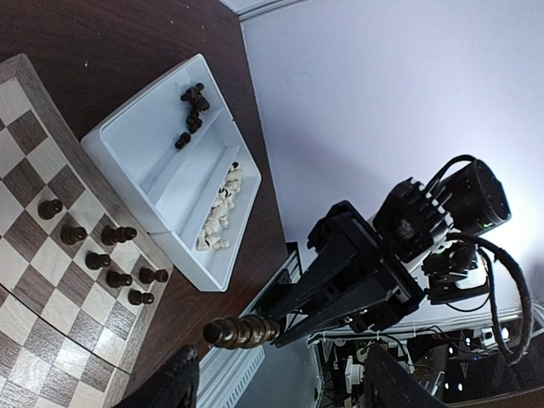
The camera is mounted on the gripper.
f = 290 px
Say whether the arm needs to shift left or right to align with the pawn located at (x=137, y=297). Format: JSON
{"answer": "left"}
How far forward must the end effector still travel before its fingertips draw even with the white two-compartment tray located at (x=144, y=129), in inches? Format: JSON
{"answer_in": 11.1}
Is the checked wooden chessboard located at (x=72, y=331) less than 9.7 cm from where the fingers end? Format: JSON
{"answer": false}
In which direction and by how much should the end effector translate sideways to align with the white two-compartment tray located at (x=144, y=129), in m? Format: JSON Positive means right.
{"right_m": -0.179}
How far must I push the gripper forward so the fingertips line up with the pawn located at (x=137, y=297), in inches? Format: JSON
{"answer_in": 5.2}
